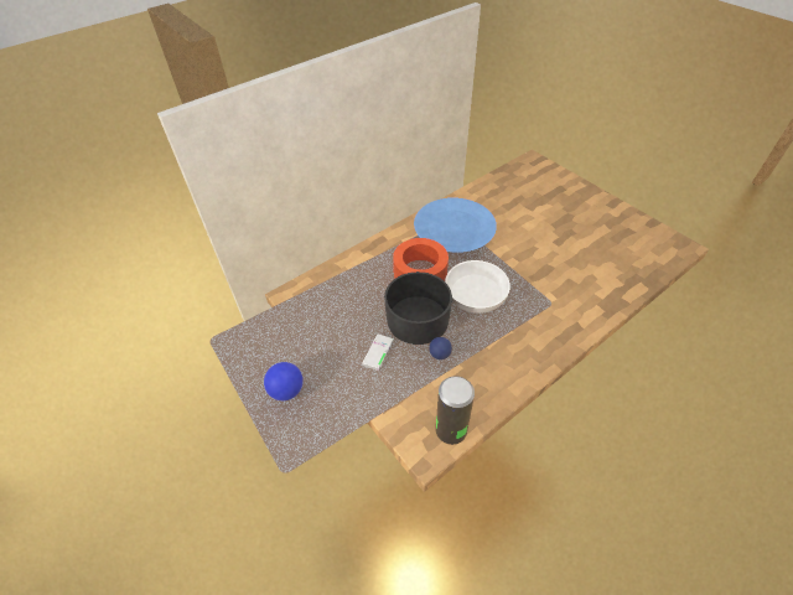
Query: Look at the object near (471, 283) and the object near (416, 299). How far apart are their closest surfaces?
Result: 0.4 inches
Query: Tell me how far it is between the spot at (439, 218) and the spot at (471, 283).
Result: 8.5 inches
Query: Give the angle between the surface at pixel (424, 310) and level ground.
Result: 0°
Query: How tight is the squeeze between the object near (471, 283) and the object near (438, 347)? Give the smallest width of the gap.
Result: 3.4 inches
